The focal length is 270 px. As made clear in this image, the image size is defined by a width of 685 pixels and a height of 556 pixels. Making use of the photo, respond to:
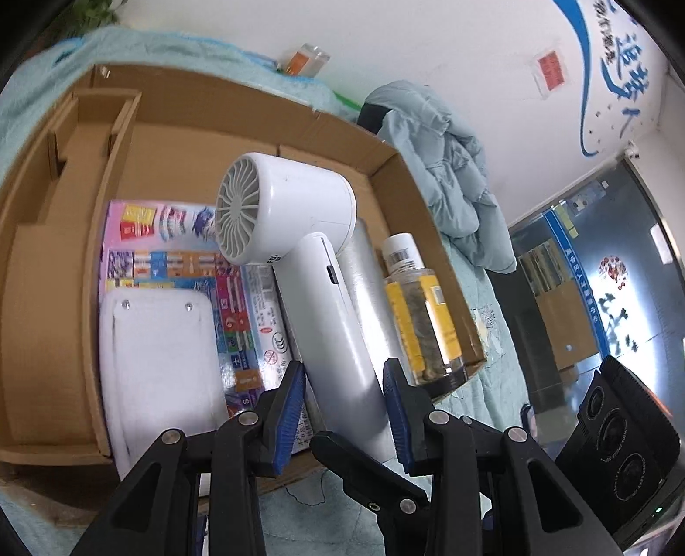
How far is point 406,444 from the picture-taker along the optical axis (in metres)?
0.07

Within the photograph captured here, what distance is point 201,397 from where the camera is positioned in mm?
109

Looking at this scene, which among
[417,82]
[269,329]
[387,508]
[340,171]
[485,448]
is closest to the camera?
[485,448]

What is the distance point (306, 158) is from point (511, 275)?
247.1cm

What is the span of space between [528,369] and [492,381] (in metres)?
2.22

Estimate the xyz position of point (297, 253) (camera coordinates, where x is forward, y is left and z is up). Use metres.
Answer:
(0.125, 0.021, 0.012)

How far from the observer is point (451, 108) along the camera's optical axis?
42.2 cm

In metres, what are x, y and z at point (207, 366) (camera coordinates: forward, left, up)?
(0.119, 0.069, -0.044)

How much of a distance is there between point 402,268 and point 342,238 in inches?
7.16

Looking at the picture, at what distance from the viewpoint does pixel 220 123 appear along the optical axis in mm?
252

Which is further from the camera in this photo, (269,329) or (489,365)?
(489,365)

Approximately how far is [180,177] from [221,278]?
0.13m

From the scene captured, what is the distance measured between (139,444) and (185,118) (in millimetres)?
303

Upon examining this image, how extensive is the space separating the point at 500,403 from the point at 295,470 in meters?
0.45

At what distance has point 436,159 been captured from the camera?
440 millimetres

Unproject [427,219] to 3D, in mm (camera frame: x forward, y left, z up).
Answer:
(349, -116, 81)

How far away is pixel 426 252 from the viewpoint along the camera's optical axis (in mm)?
349

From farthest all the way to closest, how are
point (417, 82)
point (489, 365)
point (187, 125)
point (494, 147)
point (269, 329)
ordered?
point (494, 147)
point (417, 82)
point (489, 365)
point (187, 125)
point (269, 329)

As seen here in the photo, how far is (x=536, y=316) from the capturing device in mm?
1970

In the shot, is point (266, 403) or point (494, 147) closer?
point (266, 403)

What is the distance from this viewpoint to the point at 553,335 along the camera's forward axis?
1820 mm

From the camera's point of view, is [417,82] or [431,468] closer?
[431,468]

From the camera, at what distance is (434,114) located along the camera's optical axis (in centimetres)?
40.7
